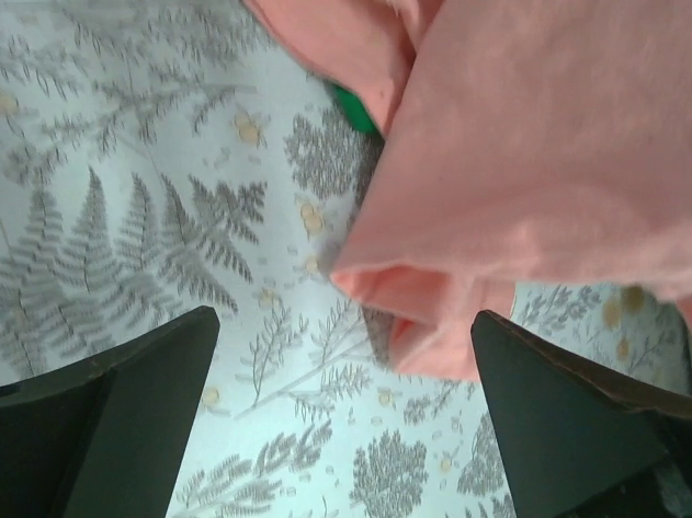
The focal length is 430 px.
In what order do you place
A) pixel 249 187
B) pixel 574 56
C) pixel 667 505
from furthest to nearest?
1. pixel 249 187
2. pixel 574 56
3. pixel 667 505

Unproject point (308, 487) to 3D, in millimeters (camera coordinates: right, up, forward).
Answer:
(-21, -131, 240)

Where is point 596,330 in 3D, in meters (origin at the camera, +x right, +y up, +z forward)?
(0.224, -0.064, 0.375)

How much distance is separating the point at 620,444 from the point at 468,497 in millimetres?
270

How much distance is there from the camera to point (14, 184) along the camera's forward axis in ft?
0.600

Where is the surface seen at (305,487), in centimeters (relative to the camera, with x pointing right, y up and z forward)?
(-2.3, -13.1, 23.9)

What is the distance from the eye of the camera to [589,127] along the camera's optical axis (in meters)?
0.186

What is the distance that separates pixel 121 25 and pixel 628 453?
9.90 inches

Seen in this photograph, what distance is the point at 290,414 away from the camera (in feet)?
0.777

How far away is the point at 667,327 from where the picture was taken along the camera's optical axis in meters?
0.435

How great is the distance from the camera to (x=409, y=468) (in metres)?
0.274

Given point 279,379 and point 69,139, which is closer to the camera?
point 69,139

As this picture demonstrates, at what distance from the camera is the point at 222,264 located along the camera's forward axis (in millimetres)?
223

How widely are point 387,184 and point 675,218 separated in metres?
0.137

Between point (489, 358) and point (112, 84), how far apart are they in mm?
205

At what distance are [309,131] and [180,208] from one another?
0.284 feet

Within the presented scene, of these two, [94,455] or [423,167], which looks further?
[423,167]

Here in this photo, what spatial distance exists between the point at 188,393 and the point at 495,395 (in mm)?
92

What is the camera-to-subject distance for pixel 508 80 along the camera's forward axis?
0.207 meters

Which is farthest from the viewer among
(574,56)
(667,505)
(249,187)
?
(249,187)

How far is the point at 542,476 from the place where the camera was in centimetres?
9.6

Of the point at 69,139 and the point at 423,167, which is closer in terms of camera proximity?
the point at 69,139

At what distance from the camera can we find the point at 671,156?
0.555ft
